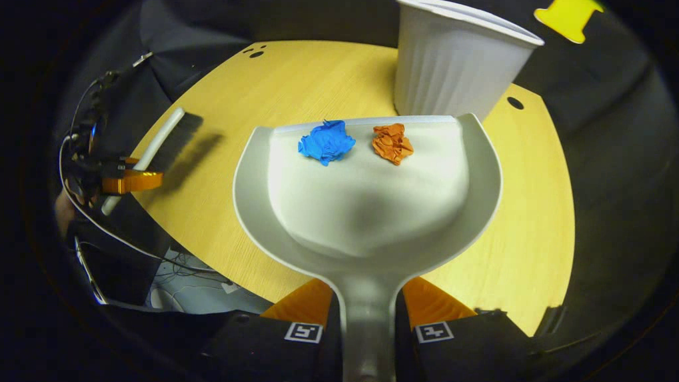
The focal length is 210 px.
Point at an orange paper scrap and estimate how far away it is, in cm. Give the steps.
Position in the image: (391, 145)
Edges: (375, 150), (406, 138)
Span in the image = √((406 - 375)² + (150 - 138)²) = 33 px
Real span ≈ 2.8 cm
Distance from the camera = focal length × real span / span in the image = 210 × 2.8 / 33 = 17.8 cm
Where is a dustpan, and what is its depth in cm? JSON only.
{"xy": [362, 220], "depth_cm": 15.1}
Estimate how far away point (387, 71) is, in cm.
41.9
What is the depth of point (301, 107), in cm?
36.4
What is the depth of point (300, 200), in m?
0.161
